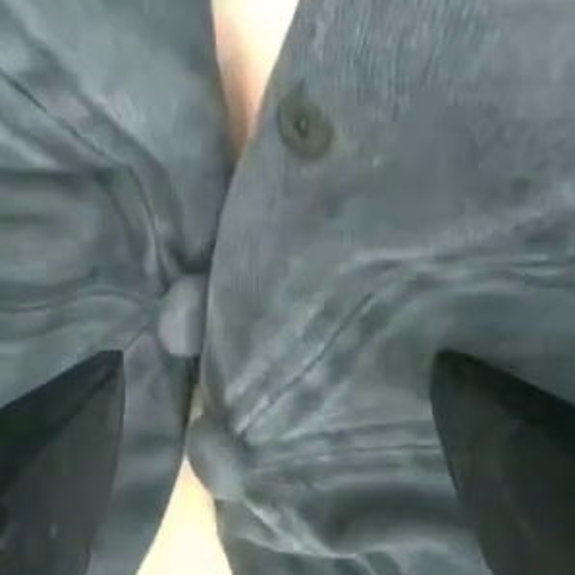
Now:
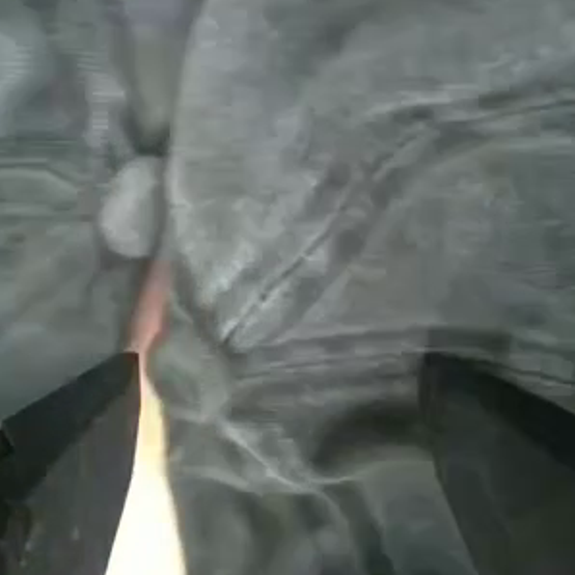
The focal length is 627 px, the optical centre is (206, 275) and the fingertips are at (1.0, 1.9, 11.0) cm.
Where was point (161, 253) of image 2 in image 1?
[203, 356]
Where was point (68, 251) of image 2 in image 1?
[134, 354]
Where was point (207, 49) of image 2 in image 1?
[235, 205]
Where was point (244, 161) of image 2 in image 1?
[261, 292]
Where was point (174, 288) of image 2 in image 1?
[209, 387]
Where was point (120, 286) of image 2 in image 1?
[177, 380]
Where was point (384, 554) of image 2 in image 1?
out of view
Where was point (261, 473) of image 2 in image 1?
[290, 546]
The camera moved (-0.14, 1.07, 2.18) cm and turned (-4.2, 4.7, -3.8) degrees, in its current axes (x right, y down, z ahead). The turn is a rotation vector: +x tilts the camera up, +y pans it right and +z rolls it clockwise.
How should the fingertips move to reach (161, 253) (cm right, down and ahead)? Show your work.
Match in image 1: (203, 356)
Lens distortion: small
Corrected for the turn = (203, 356) rotated by (4.2, -4.7, 3.8) degrees = (148, 308)
Shift in y = 308 - 253 = 55 px
Pixels from centre = 308 - 275 = 33 px
Depth = (focal length * move down - pixels from centre * move ahead) / shift = (627 * 1.07 - 33 * 2.18) / 55 = (670.89 - 71.94) / 55 = 598.95 / 55 = 10.9 cm
Right of the camera = (x - centre x) * depth / focal length = (161 - 206) * 10.9 / 627 = -0.8 cm
Down from the camera = (y - centre y) * depth / focal length = (253 - 275) * 10.9 / 627 = -0.4 cm
From the fingertips = (right, down, depth) - fingertips = (-0.8, -0.4, 10.9) - (1.0, 1.9, 11.0) = (-1.8, -2.3, -0.1) cm
Is that point where the fingertips would close? no
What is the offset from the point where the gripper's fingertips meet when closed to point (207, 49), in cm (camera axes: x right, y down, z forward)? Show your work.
Match in image 1: (235, 205)
Lens distortion: small
Corrected for the turn = (235, 205) rotated by (4.2, -4.7, 3.8) degrees = (190, 158)
Shift in y = 158 - 49 = 109 px
Pixels from centre = 158 - 275 = -117 px
Depth = (focal length * move down - pixels from centre * move ahead) / shift = (627 * 1.07 - (-117) * 2.18) / 109 = (670.89 - (-255.06)) / 109 = 925.95 / 109 = 8.5 cm
Right of the camera = (x - centre x) * depth / focal length = (207 - 206) * 8.5 / 627 = 0.0 cm
Down from the camera = (y - centre y) * depth / focal length = (49 - 275) * 8.5 / 627 = -3.1 cm
From the fingertips = (right, down, depth) - fingertips = (0.0, -3.1, 8.5) - (1.0, 1.9, 11.0) = (-1.0, -5.0, -2.5) cm
Is that point where the fingertips would close? no
